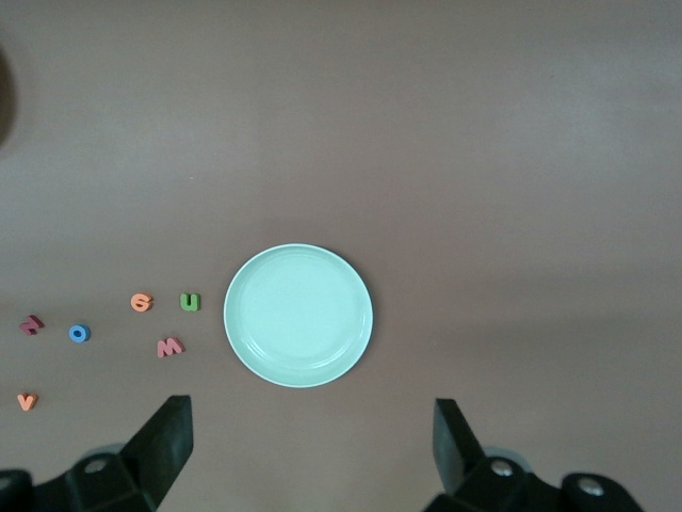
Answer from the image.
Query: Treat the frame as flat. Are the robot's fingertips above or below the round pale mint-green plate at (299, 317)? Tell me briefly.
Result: In the frame, the robot's fingertips are below the round pale mint-green plate at (299, 317).
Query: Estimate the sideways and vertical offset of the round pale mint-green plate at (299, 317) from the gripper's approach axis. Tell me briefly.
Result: The gripper should go 4.5 centimetres left and 6.9 centimetres down.
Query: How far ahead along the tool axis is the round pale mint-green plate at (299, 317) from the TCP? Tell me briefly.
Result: 39.8 centimetres or so.
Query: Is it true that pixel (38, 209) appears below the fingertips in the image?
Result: No.
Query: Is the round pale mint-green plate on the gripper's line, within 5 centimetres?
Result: no
